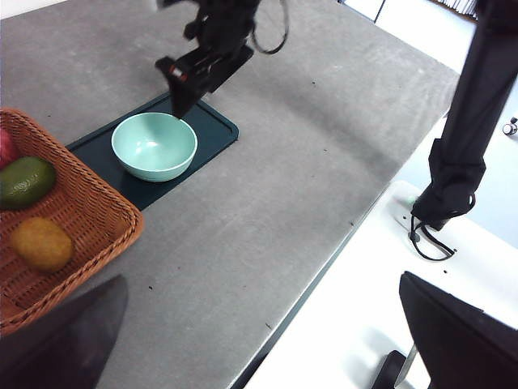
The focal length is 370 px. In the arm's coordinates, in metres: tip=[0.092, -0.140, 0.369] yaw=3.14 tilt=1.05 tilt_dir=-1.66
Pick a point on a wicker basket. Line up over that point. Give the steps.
Wicker basket: pixel (103, 223)
Going straight down, the gripper lands: below the picture
Offset right in the picture: about -0.174 m
Offset up in the picture: about 0.231 m
Picture right, in the arm's axes = (cos(yaw), sin(yaw)) = (cos(3.14), sin(3.14)) = (-1.000, 0.002)
Picture up, in the arm's axes = (-sin(yaw), cos(yaw)) = (-0.002, -1.000)
Move = offset right * picture right + offset up * picture up = -0.174 * (-1.000, 0.002) + 0.231 * (-0.002, -1.000) = (0.174, -0.231) m
New position = tip + move = (0.092, -0.140) + (0.174, -0.231) = (0.266, -0.371) m
Length of the move = sqrt(0.174^2 + (-0.231)^2) = 0.289 m
Already lined up (within 0.02 m)? 0.289 >= 0.02, so no
